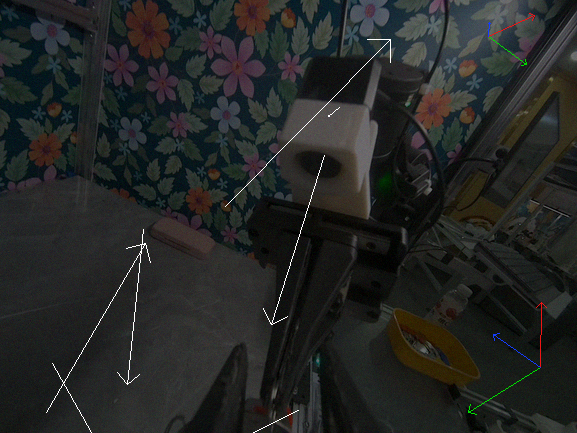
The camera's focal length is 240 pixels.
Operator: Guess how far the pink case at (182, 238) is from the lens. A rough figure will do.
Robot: roughly 0.66 metres
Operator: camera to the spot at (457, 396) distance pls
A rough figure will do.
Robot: roughly 0.64 metres
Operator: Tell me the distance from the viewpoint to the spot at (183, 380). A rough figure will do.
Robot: roughly 0.41 metres
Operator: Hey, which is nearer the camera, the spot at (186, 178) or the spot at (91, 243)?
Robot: the spot at (91, 243)
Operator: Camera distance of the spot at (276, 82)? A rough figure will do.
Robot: roughly 0.64 metres
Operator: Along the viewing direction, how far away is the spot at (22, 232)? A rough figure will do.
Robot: roughly 0.50 metres
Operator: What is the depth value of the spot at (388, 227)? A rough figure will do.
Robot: roughly 0.15 metres
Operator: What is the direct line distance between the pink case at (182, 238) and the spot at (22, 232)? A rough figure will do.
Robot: roughly 0.31 metres
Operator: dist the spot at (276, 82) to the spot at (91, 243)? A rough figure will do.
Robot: roughly 0.58 metres
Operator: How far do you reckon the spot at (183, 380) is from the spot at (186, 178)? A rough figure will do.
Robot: roughly 0.54 metres
